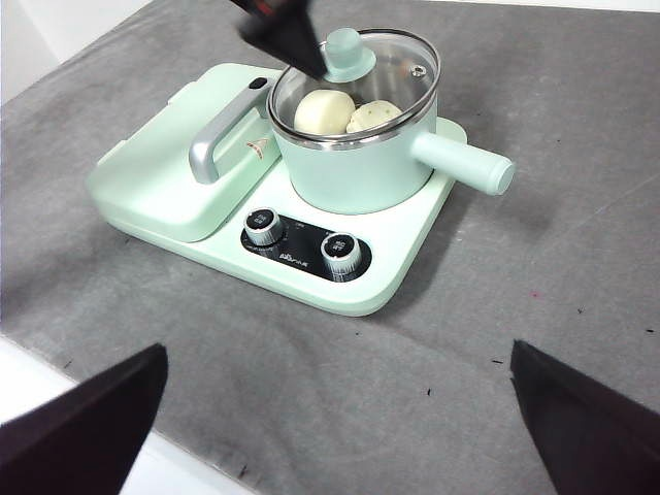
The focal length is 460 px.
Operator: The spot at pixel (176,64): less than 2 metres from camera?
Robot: yes
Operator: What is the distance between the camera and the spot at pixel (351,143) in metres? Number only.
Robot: 0.38
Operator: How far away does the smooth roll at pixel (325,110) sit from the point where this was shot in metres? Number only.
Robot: 0.43
